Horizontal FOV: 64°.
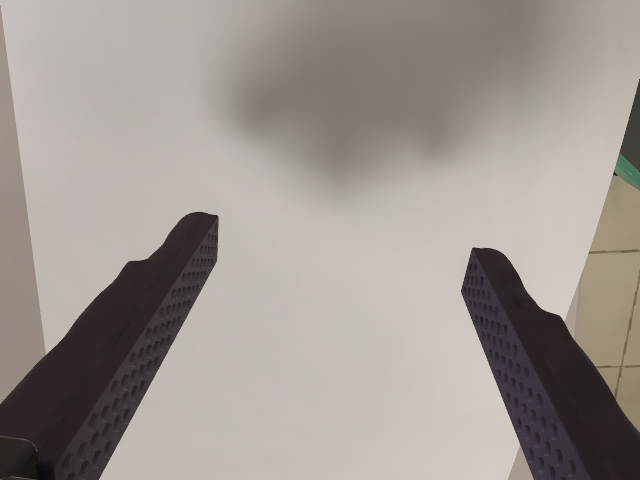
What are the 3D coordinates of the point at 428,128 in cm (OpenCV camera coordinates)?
(5.6, -5.7, 26.5)

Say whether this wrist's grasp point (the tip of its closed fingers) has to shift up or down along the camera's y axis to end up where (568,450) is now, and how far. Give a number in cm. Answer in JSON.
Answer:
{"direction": "down", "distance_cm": 3.2}

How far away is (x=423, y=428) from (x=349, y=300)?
0.11m

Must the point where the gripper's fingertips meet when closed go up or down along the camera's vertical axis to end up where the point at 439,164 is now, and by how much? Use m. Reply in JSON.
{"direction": "up", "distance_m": 0.044}

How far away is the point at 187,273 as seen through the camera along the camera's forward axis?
0.13 meters

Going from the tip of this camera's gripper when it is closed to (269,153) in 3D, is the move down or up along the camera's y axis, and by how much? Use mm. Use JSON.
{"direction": "up", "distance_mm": 51}

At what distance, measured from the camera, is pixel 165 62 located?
10.21 inches

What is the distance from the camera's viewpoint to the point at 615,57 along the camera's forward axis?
249 mm

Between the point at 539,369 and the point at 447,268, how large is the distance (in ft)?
0.63

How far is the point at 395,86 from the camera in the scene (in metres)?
0.26

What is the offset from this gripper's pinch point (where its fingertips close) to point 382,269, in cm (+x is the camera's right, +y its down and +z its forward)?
(2.9, 1.3, 13.1)

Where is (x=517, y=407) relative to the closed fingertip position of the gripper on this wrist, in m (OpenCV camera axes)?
(0.036, 0.032, -0.054)

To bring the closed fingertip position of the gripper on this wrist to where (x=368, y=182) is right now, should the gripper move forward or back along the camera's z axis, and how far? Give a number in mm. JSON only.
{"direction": "forward", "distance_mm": 111}

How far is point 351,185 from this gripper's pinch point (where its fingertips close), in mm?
118

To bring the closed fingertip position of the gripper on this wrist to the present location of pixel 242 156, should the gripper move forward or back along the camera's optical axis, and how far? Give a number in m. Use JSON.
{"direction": "forward", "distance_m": 0.109}

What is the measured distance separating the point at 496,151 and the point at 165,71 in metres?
0.17

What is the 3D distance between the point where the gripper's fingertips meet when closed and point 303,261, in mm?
133

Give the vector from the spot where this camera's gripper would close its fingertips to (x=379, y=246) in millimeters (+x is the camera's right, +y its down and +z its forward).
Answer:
(27, -1, 126)

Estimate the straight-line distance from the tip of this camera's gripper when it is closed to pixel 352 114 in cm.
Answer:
11.9

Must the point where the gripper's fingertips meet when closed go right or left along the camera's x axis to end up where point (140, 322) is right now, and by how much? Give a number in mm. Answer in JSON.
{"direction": "left", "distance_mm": 44}
